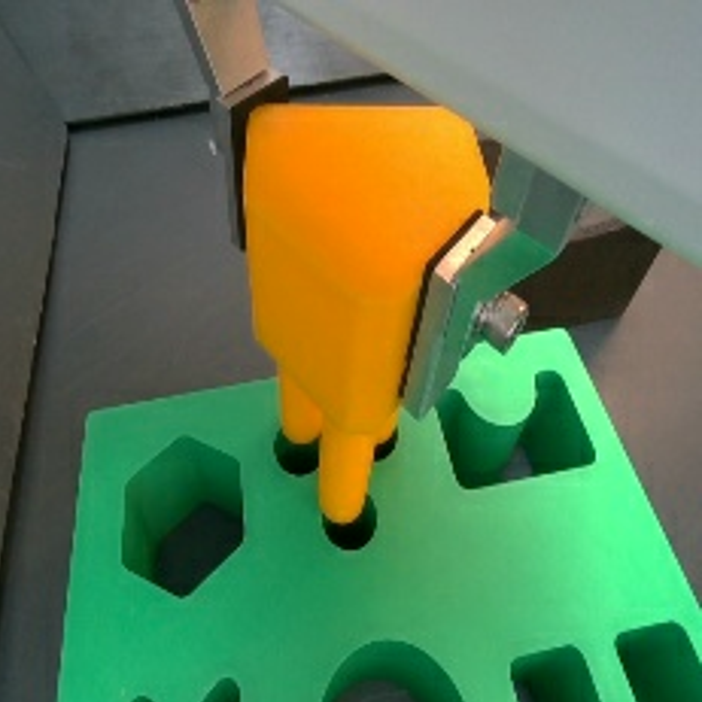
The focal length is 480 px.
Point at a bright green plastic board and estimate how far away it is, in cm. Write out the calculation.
Location: (560, 581)
Endpoints: (74, 554), (670, 554)
Size in pixels = 670 − 74 = 596 px
True size ≈ 22.8 cm
Depth = focal length × true size / size in pixels = 480 × 22.8 / 596 = 18.4 cm
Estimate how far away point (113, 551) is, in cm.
18.4
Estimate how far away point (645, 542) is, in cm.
18.1
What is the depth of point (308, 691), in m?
0.161
